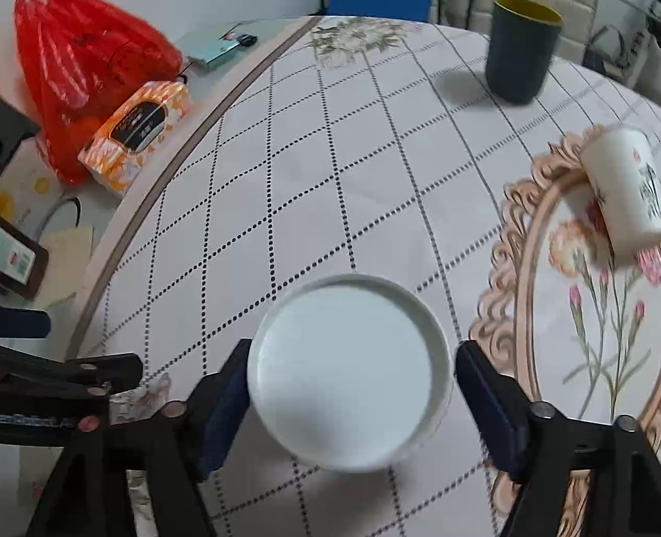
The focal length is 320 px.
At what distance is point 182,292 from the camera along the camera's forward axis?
225 millimetres

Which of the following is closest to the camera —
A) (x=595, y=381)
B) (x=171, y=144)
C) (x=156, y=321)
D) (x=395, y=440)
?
(x=395, y=440)

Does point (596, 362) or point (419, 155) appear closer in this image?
point (596, 362)

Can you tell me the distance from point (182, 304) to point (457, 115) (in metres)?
0.281

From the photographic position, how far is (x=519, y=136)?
0.771ft

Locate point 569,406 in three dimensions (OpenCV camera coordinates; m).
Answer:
(0.148, 0.090, 0.148)

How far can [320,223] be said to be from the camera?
228 millimetres

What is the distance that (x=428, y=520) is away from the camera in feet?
0.458

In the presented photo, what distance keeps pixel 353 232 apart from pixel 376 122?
114mm

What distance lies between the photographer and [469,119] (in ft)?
0.820

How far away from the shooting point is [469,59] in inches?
11.40

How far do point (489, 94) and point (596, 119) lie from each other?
13.4 centimetres

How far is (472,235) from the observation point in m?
0.206

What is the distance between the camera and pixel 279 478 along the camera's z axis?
16.4 centimetres

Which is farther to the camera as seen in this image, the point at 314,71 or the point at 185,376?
the point at 314,71

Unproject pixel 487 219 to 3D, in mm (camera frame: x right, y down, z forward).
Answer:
(111, -35, 209)

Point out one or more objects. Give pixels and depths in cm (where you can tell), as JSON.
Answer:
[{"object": "dark green cup", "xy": [521, 49], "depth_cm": 19.4}, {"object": "red bag", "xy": [83, 62]}]

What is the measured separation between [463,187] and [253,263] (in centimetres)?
16.4
